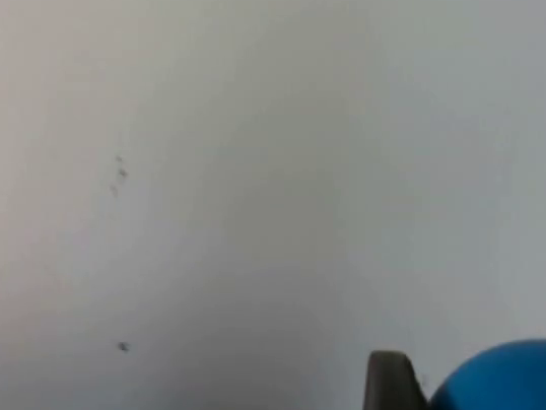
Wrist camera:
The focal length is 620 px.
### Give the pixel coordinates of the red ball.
can't see any red ball

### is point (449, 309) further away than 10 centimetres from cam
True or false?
true

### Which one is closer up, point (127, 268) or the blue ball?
the blue ball

